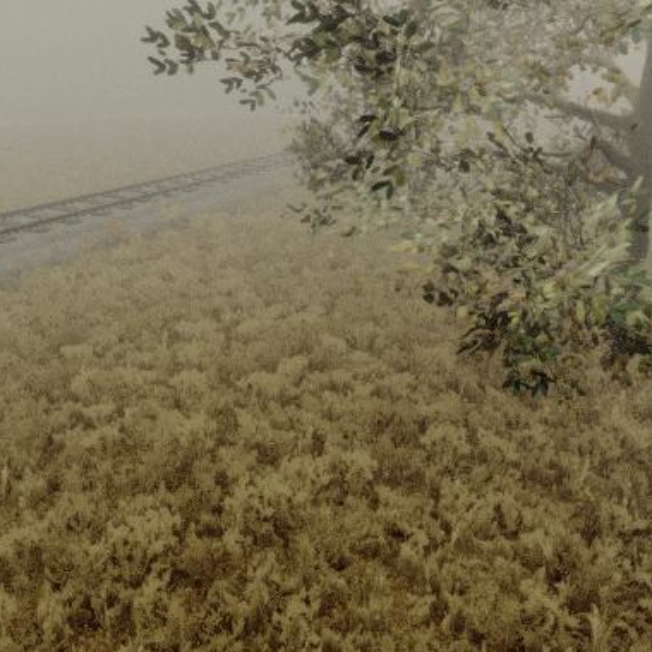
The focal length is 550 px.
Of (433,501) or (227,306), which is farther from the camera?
(227,306)

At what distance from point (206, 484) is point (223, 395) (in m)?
2.51

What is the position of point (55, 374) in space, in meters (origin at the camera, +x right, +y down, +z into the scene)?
(-4.18, 0.70, 8.80)

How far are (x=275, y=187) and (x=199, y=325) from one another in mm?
13514

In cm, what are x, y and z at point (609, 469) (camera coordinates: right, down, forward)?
(372, 182, 745)

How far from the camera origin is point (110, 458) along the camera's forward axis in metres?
7.50

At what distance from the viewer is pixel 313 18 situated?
4.66 metres

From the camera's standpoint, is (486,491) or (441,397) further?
(441,397)

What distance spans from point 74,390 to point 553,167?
873 cm

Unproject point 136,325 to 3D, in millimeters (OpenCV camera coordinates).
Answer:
(-3554, -78, 10489)

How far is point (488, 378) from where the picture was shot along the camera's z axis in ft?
30.8

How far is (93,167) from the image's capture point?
27024 millimetres

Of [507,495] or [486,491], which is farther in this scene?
[486,491]

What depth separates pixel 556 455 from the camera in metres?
7.52

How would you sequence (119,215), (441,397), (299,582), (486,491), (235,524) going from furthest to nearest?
(119,215), (441,397), (486,491), (235,524), (299,582)

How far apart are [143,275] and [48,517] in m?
8.03

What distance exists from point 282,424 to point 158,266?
6936mm

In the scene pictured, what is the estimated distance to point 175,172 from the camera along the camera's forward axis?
87.6 feet

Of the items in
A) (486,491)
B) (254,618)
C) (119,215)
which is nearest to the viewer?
(254,618)

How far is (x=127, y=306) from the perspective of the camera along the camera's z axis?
11.8m

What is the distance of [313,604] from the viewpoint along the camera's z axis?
5426 mm

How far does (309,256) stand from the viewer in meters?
14.7
